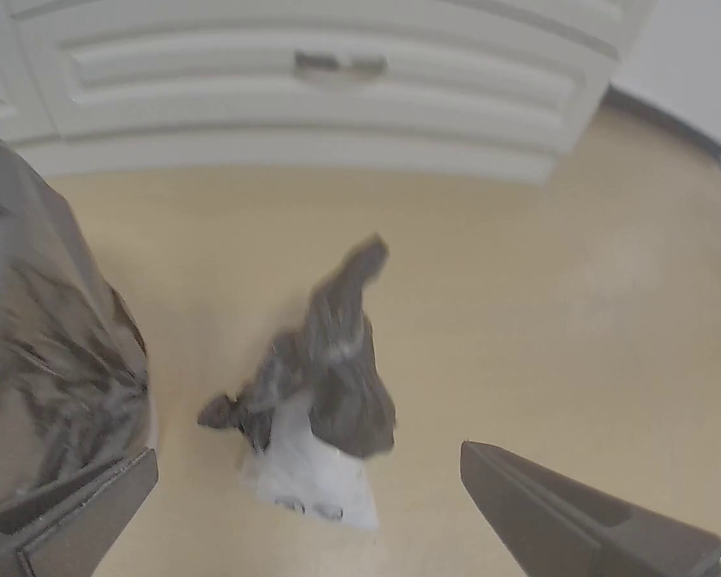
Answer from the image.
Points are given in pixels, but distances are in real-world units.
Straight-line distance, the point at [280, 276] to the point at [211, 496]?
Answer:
I get 235 mm.
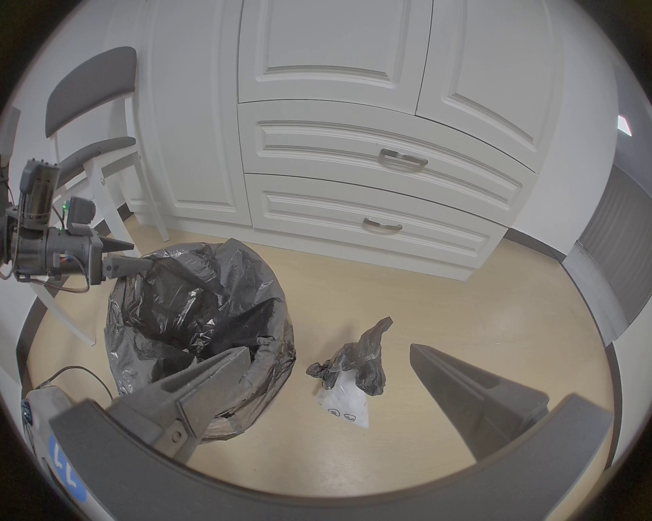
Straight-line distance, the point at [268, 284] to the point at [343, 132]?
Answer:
I get 348 mm.
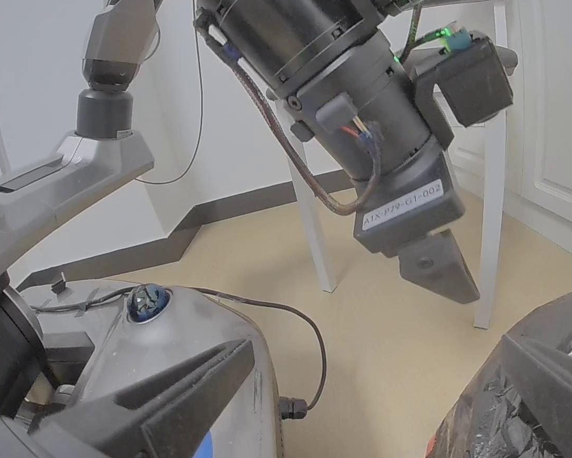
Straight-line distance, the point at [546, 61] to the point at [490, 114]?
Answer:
I get 557 mm.
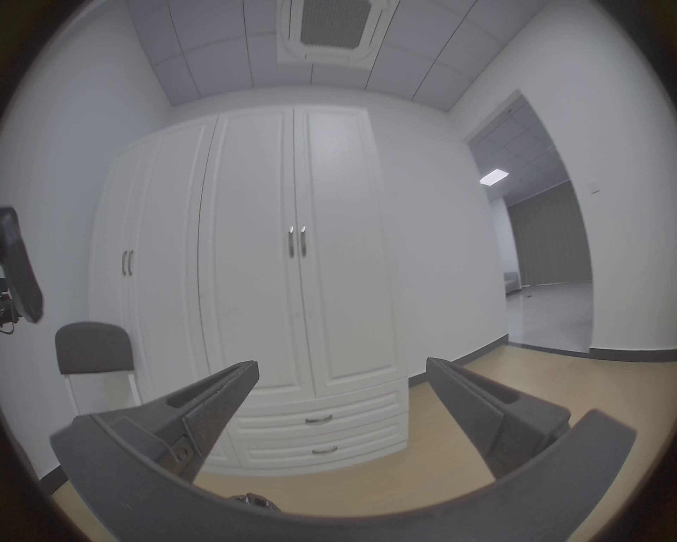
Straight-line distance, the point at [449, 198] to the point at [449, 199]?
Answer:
I get 7 mm.
